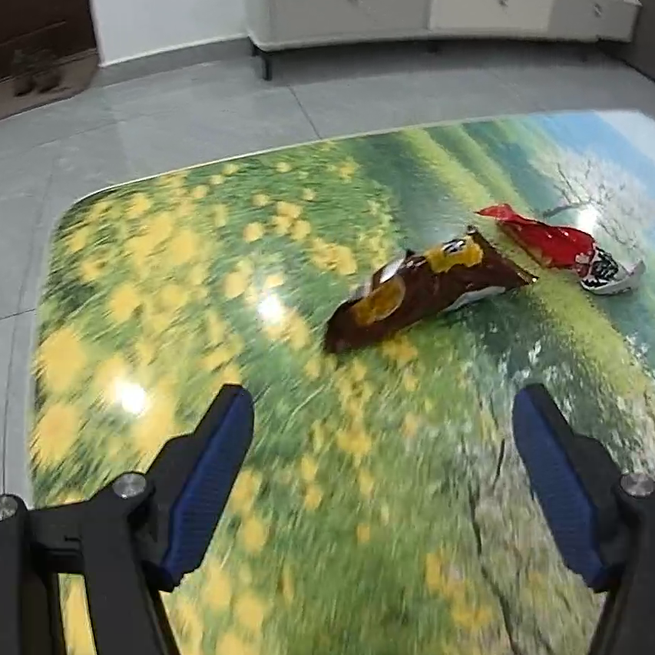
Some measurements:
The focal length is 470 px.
> How far apart are the brown snack wrapper located at (421, 293) and the tabletop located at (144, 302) in real space, point to point?
6.0 inches
> I'd like the real length of the brown snack wrapper, please.
3.8 inches
> In this picture, how far from the camera is the tabletop?
9.4 inches
> How far away from the viewer does the brown snack wrapper sit?
8.8 inches
